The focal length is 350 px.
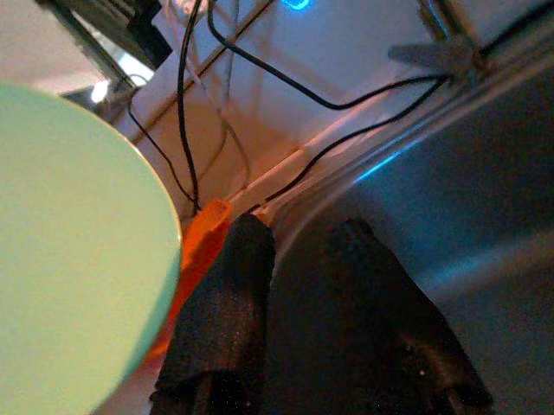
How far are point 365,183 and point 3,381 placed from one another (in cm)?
31.5

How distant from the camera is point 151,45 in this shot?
19.37 inches

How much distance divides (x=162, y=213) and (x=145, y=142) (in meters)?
0.346

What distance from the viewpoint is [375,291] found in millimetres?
70

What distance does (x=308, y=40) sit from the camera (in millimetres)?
395

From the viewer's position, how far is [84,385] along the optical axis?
0.149 metres

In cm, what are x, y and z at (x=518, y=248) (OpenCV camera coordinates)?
(23.8, 4.4, 34.0)

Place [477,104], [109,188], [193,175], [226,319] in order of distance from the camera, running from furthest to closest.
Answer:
[193,175], [477,104], [109,188], [226,319]

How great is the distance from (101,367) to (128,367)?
12 millimetres

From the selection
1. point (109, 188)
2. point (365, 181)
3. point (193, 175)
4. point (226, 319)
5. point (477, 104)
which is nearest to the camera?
point (226, 319)

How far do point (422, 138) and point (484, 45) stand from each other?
0.410 feet

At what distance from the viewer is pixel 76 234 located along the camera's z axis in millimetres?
181

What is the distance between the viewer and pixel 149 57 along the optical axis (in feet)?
1.646

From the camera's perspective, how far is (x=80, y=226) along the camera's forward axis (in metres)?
0.183

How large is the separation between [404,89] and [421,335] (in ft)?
1.226

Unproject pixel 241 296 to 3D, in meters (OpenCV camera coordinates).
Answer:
(-0.007, 0.018, 0.067)

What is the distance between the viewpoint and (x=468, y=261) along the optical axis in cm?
36.3

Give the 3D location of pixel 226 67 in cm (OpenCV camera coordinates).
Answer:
(-6.3, -17.0, 42.9)

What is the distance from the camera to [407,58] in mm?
315

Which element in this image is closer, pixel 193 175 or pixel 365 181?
pixel 365 181

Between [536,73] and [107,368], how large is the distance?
0.360m

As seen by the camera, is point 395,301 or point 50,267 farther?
point 50,267

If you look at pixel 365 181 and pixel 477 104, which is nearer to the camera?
pixel 477 104
